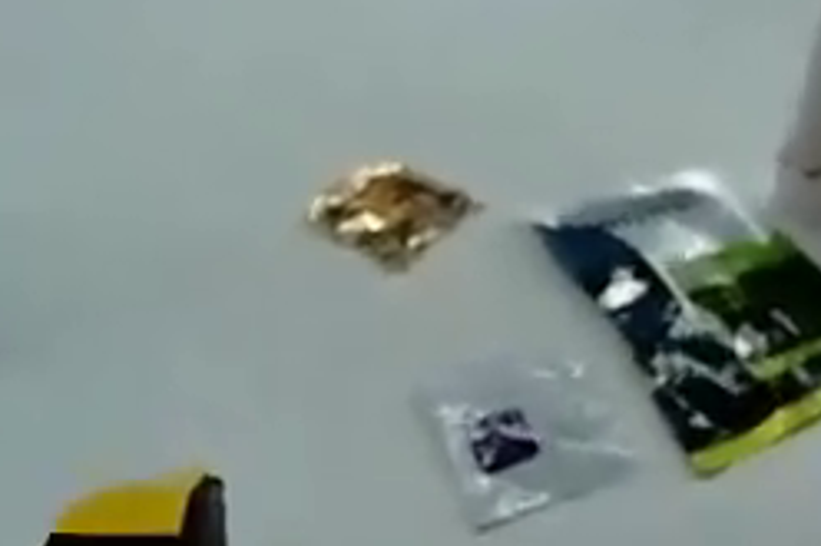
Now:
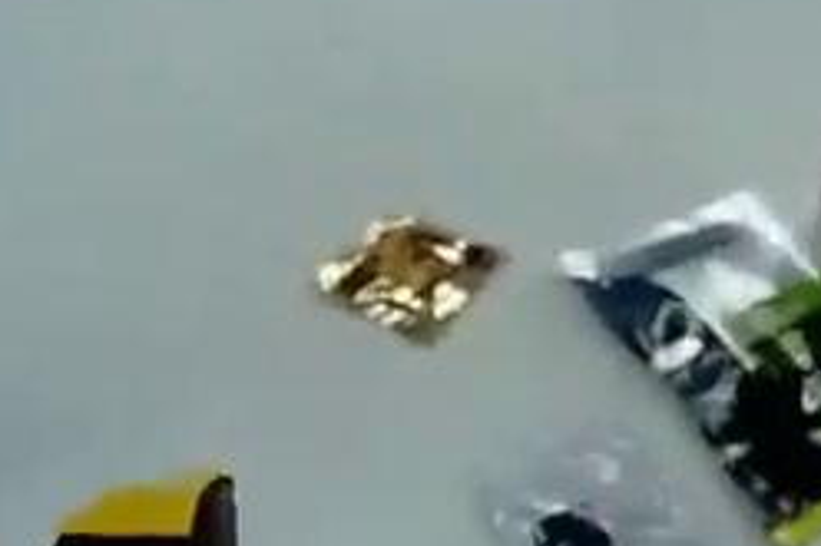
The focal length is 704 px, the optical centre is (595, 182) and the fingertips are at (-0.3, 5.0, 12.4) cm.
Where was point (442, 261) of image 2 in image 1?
[420, 203]
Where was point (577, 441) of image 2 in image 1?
[521, 362]
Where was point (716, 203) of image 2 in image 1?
[678, 174]
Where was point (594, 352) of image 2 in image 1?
[547, 288]
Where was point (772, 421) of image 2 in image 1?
[707, 360]
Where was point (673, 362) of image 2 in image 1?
[619, 301]
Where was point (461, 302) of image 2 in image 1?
[433, 237]
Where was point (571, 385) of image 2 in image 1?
[522, 314]
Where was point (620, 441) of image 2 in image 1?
[561, 364]
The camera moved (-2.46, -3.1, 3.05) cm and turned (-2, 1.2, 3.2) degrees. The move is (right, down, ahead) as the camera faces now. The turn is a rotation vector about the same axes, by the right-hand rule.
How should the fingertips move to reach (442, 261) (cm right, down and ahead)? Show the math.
Match in image 1: (420, 203)
Lens distortion: small
With the camera's turn undone = (420, 203) rotated by (2, -1.2, -3.2) degrees = (405, 189)
Shift in y = 189 − 261 = -72 px
Pixels from centre = 189 − 182 = 7 px
Depth = (focal length × move down − pixels from centre × move ahead) ÷ shift = (704 × (-3.1) − 7 × 3.05) ÷ (-72) = (-2182.4 − 21.35) ÷ (-72) = -2203.75 ÷ (-72) = 30.6 cm
Right of the camera ≈ -6.8 cm
Down from the camera ≈ 3.5 cm
Offset = (right, down, depth) − fingertips = (-6.8, 3.5, 30.6) − (-0.3, 5.0, 12.4) = (-6.5, -1.5, 18.2) cm
Is that point where the fingertips would close? no
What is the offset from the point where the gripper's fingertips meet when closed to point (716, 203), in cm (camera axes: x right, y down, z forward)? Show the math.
Match in image 1: (678, 174)
Lens distortion: small
With the camera's turn undone = (678, 174) rotated by (2, -1.2, -3.2) degrees = (662, 145)
Shift in y = 145 − 203 = -58 px
Pixels from centre = 145 − 182 = -37 px
Depth = (focal length × move down − pixels from centre × move ahead) ÷ shift = (704 × (-3.1) − (-37) × 3.05) ÷ (-58) = (-2182.4 − (-112.85)) ÷ (-58) = -2069.55 ÷ (-58) = 35.7 cm
Right of the camera = (x − centre x) × depth ÷ focal length = (716 − 595) × 35.7 ÷ 704 = 6.1 cm
Down from the camera = (y − centre y) × depth ÷ focal length = (203 − 182) × 35.7 ÷ 704 = 1.1 cm
Offset = (right, down, depth) − fingertips = (6.1, 1.1, 35.7) − (-0.3, 5.0, 12.4) = (6.4, -3.9, 23.3) cm
Is that point where the fingertips would close? no
